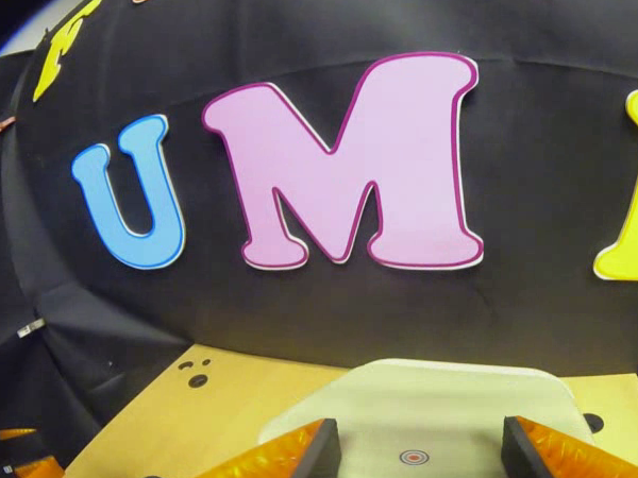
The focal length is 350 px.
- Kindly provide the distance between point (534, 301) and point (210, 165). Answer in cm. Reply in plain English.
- The estimated distance from point (210, 165) to point (534, 301) is 51 cm.
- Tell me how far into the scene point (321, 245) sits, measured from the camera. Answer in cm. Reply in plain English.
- The distance from the camera to point (321, 245) is 47 cm.
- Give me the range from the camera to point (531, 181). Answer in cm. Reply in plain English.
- The z-distance from the camera to point (531, 181) is 32 cm.
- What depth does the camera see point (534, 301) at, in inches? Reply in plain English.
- The distance from the camera to point (534, 301) is 15 in.
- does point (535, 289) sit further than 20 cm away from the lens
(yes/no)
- yes
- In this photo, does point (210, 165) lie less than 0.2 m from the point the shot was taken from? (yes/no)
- no
